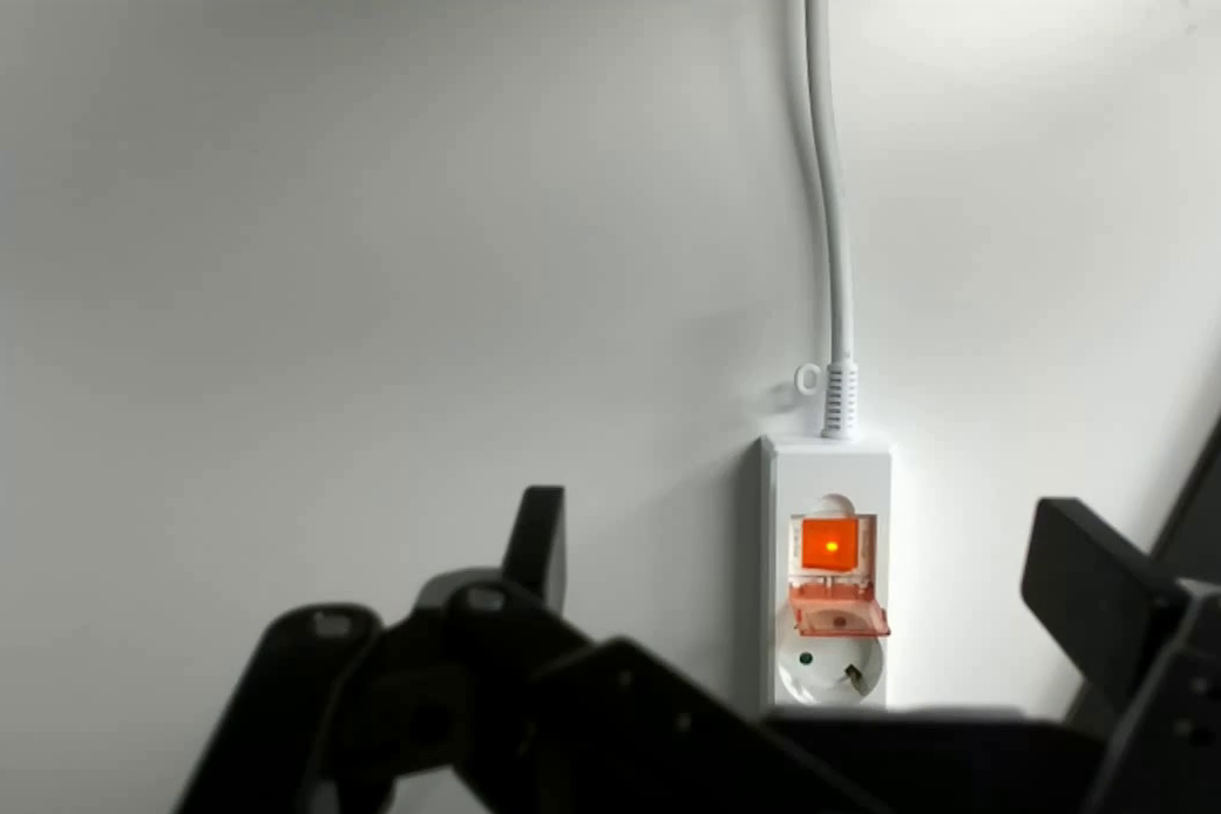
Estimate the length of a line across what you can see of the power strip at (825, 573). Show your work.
Real size: about 4.9 cm
Edges: (764, 573), (887, 574)
Apparent size = sqrt((887 - 764)^2 + (574 - 573)^2) = 123 px
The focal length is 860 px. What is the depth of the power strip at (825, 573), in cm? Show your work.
Depth = focal length * real size / apparent size = 860 * 4.9 / 123 = 34.3 cm
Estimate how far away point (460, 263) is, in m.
0.36
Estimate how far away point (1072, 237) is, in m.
0.35
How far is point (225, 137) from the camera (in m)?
0.36
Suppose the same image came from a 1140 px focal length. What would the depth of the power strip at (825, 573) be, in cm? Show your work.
Depth = focal length * real size / apparent size = 1140 * 4.9 / 123 = 45.4 cm
